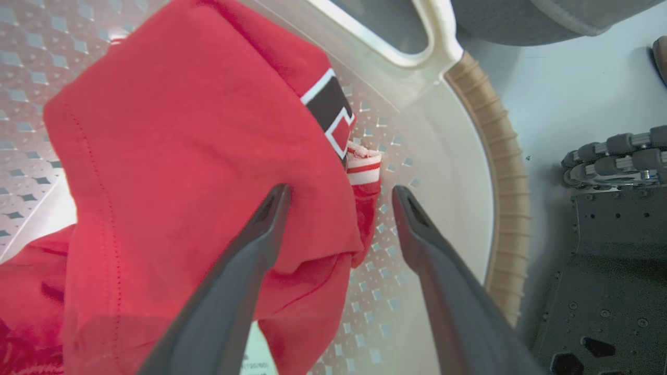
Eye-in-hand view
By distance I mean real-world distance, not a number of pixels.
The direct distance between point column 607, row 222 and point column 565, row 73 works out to 24.6 cm.
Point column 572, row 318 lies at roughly 25.6 cm from the camera.
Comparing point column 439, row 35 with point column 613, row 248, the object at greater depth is point column 613, row 248.
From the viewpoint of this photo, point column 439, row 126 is 12.1 cm away.
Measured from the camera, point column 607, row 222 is 27.6 cm away.
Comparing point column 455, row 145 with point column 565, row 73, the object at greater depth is point column 565, row 73.
